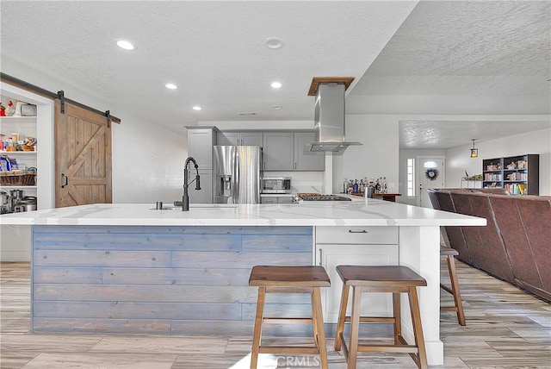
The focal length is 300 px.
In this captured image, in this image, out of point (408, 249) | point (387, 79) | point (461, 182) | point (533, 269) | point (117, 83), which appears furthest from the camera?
point (461, 182)

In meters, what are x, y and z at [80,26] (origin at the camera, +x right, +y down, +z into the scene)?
(-1.49, -1.21, 2.27)

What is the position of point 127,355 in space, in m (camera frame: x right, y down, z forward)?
(-0.91, 1.05, 1.83)

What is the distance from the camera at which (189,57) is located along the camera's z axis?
2.81 m

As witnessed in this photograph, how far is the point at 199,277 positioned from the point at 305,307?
2.48ft

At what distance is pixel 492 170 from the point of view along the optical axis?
8.34 m

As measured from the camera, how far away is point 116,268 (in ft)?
6.68

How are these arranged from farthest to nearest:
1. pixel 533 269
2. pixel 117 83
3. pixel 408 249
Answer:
pixel 117 83, pixel 533 269, pixel 408 249

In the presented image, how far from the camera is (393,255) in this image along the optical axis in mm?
1988

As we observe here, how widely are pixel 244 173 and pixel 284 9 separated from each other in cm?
339

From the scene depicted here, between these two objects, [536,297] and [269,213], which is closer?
[269,213]

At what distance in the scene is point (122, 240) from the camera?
2.04m

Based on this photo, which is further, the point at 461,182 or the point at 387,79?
the point at 461,182

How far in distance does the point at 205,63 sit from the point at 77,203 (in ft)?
8.53

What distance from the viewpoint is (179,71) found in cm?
319

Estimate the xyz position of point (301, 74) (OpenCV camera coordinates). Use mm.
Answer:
(285, -1191, 3213)

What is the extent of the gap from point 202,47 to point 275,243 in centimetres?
183

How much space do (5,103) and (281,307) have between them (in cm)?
489

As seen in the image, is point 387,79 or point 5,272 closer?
point 5,272

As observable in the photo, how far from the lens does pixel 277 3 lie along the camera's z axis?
6.47ft

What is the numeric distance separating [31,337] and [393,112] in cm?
586

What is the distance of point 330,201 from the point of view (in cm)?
339

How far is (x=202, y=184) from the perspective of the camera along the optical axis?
17.1 ft
